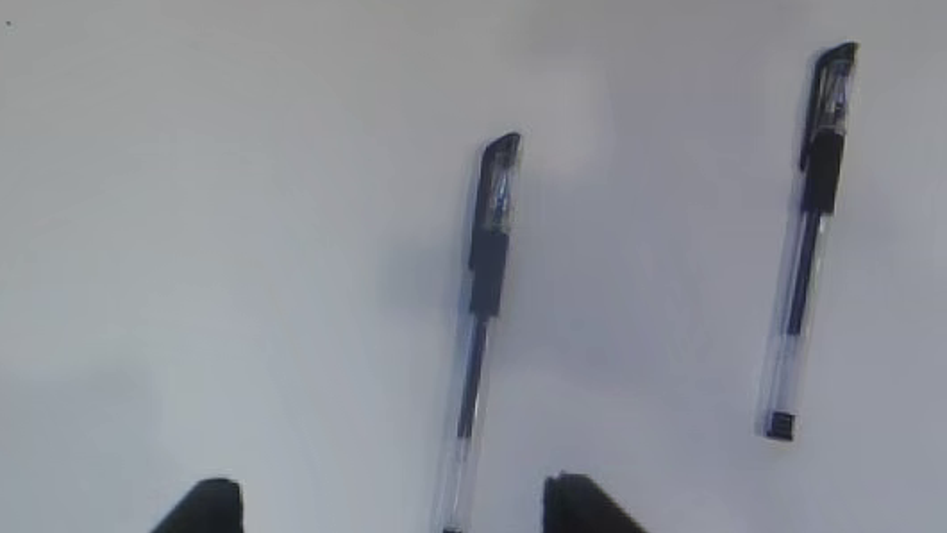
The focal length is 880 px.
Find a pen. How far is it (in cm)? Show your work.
Position in the image: (826, 129)
Opposite edges: (776, 439), (838, 47)
Apparent size = √((838 - 776)² + (439 - 47)²) = 397 px
True size ≈ 14.8 cm
Distance from the camera = focal length × true size / apparent size = 880 × 14.8 / 397 = 32.8 cm
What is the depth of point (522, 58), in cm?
33.4
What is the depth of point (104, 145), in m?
0.325
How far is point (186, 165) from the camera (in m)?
0.323
